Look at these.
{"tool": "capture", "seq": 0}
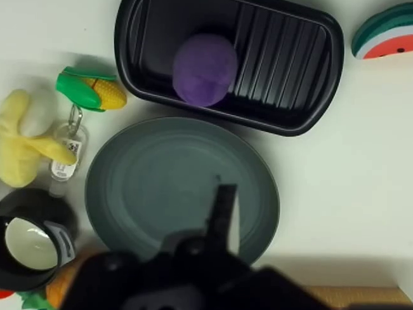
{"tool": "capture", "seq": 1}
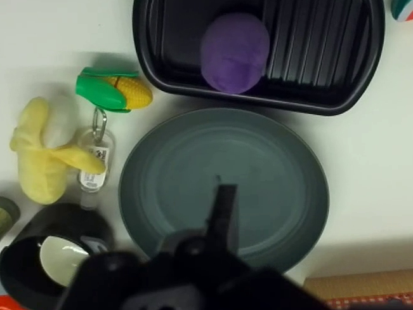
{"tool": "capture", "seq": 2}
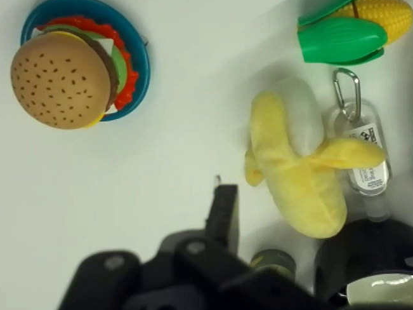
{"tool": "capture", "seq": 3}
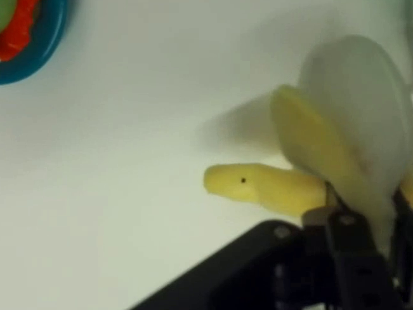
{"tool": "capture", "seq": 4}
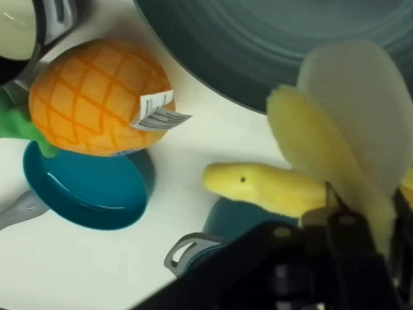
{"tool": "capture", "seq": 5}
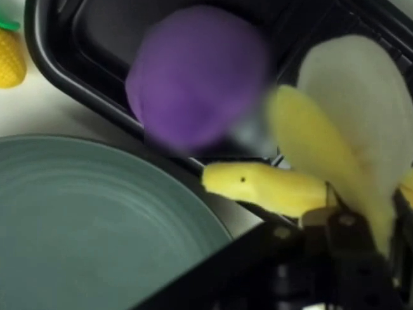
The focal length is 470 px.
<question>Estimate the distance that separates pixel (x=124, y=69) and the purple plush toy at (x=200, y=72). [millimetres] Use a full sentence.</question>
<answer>As the crow flies, pixel (x=124, y=69) to the purple plush toy at (x=200, y=72) is 78 millimeters.</answer>
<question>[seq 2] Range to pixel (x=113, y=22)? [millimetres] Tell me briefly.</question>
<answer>Measured from the camera, pixel (x=113, y=22) is 344 millimeters away.</answer>
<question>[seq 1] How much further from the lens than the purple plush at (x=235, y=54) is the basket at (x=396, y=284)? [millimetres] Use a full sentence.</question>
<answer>Taking the purple plush at (x=235, y=54) as the reference, the basket at (x=396, y=284) is farther away by 131 millimeters.</answer>
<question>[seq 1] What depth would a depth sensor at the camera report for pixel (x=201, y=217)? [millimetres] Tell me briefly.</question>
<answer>In camera coordinates, pixel (x=201, y=217) has a depth of 617 millimeters.</answer>
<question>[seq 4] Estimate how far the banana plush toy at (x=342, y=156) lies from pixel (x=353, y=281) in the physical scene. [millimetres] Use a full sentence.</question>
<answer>Pixel (x=353, y=281) and the banana plush toy at (x=342, y=156) sit about 48 millimeters from each other.</answer>
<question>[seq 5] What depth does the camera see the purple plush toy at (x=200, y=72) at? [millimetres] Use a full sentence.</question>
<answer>The range from the camera to the purple plush toy at (x=200, y=72) is 240 millimeters.</answer>
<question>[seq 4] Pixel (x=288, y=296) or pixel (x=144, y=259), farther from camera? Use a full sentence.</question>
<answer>Between pixel (x=288, y=296) and pixel (x=144, y=259), the one lying at greater depth is pixel (x=144, y=259).</answer>
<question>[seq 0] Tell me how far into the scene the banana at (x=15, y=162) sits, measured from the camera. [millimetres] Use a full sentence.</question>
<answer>The estimated depth of the banana at (x=15, y=162) from the camera is 582 millimeters.</answer>
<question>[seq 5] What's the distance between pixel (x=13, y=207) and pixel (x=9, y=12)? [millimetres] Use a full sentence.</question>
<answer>The direct distance between pixel (x=13, y=207) and pixel (x=9, y=12) works out to 134 millimeters.</answer>
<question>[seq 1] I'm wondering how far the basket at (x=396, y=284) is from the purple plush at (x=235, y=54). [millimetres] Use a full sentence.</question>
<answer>In the real scene, the purple plush at (x=235, y=54) and the basket at (x=396, y=284) are separated by 368 millimeters, point to point.</answer>
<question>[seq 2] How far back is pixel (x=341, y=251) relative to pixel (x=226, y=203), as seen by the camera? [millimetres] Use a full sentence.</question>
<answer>Seen from the camera, pixel (x=341, y=251) lies further off than pixel (x=226, y=203) by about 228 millimeters.</answer>
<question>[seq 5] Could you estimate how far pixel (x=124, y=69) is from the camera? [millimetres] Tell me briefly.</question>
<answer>The distance from the camera to pixel (x=124, y=69) is 300 millimeters.</answer>
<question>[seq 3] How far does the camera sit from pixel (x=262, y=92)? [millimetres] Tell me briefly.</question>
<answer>The range from the camera to pixel (x=262, y=92) is 201 millimeters.</answer>
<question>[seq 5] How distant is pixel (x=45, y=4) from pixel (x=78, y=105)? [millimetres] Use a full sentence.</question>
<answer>A straight line from pixel (x=78, y=105) to pixel (x=45, y=4) would be 68 millimeters long.</answer>
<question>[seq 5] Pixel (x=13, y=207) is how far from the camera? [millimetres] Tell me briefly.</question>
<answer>The depth of pixel (x=13, y=207) is 351 millimeters.</answer>
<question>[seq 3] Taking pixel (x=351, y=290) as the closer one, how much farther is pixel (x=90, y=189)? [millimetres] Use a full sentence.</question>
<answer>Seen from the camera, pixel (x=90, y=189) lies further off than pixel (x=351, y=290) by about 163 millimeters.</answer>
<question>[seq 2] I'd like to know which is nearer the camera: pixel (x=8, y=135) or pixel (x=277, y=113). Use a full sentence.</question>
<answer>In the depth comparison of pixel (x=8, y=135) and pixel (x=277, y=113), the closer one is pixel (x=277, y=113).</answer>
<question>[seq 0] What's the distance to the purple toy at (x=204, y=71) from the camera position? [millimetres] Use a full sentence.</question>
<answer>The purple toy at (x=204, y=71) lies at roughly 502 millimeters from the camera.</answer>
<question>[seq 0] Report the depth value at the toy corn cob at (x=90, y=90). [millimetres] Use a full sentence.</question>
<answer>The camera is separated from the toy corn cob at (x=90, y=90) by 557 millimeters.</answer>
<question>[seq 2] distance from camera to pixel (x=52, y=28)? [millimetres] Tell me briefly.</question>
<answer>In camera coordinates, pixel (x=52, y=28) has a depth of 335 millimeters.</answer>
